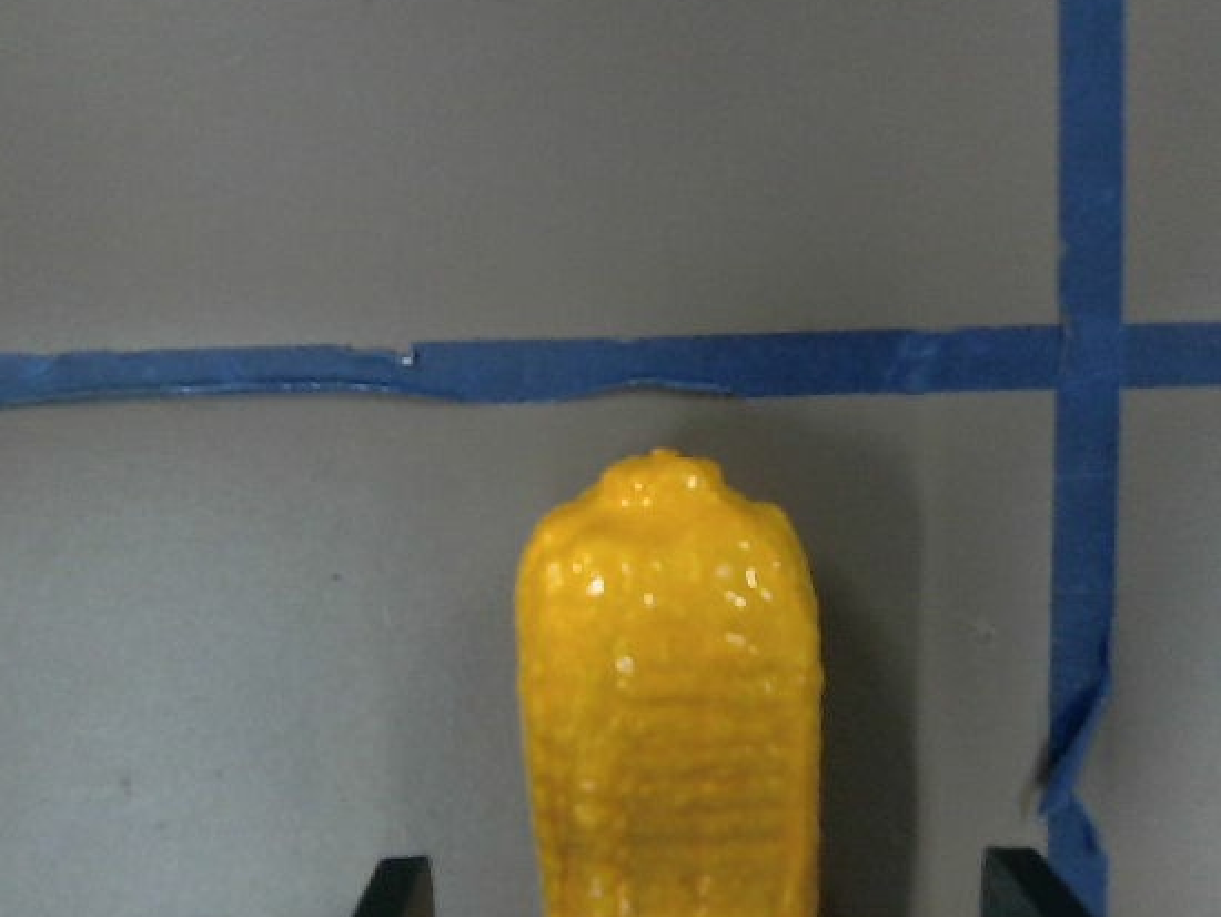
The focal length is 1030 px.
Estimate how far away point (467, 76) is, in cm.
15.7
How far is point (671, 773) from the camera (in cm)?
13.0
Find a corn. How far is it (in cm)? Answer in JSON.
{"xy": [669, 629], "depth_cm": 12.8}
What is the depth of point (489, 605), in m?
0.167
